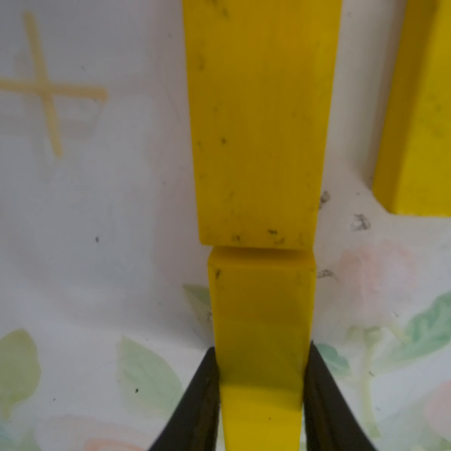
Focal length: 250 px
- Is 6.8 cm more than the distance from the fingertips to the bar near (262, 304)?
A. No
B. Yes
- B. Yes
